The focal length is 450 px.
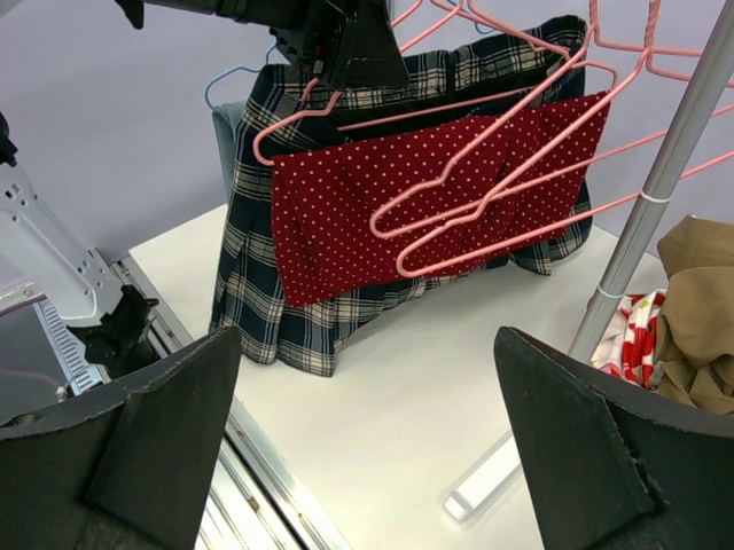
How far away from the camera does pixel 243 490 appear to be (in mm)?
541

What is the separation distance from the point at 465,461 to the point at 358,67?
0.465 meters

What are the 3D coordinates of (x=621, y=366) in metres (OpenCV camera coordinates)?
(0.309, 0.107, 0.552)

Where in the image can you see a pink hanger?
(302, 115)

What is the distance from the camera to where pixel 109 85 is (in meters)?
0.709

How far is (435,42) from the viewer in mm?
926

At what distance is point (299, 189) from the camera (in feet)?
1.403

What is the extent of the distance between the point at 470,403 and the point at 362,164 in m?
0.364

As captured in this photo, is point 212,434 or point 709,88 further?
point 709,88

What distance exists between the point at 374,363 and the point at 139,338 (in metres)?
0.321

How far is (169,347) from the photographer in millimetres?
688

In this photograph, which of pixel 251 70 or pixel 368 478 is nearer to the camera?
pixel 368 478

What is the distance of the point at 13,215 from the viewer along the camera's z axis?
0.430 m

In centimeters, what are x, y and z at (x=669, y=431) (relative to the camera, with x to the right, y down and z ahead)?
(4.3, 2.2, 6.5)

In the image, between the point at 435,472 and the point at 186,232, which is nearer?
the point at 435,472

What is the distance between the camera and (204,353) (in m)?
0.119

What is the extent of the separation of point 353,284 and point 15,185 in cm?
35.8

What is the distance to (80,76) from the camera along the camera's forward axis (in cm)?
67.6
